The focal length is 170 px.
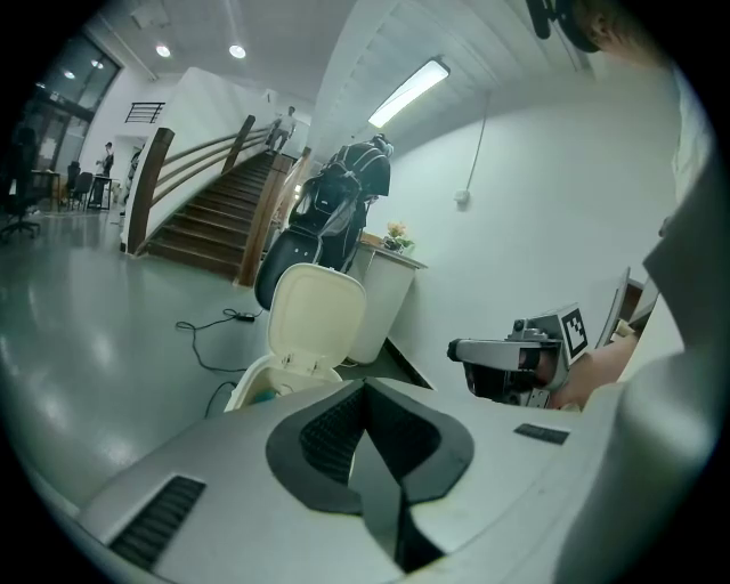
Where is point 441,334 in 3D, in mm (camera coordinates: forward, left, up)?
(1052, -501, -283)

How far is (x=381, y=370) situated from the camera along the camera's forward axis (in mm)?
1157

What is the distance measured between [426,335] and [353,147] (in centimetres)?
129.5

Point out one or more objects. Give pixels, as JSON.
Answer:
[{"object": "wooden staircase", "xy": [205, 222]}, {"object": "strip light", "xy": [410, 91]}]

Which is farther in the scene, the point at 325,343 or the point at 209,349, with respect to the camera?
the point at 209,349

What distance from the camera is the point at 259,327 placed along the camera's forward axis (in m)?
1.060

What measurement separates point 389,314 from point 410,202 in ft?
4.071

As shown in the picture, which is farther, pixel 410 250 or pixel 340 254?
pixel 410 250

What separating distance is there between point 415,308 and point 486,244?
26.55 inches

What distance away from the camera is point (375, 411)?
0.283 feet

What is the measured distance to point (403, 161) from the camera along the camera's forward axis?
191.4 cm

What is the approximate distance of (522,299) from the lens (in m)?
0.667

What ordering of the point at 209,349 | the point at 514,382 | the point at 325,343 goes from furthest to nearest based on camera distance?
the point at 209,349
the point at 325,343
the point at 514,382

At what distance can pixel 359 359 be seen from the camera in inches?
44.19

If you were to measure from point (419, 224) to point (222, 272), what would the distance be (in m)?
2.054

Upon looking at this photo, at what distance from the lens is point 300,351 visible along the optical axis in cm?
38.1

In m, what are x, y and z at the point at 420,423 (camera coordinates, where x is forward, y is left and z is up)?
(0.061, -0.023, -0.056)

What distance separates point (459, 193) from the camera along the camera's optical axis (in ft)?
3.489
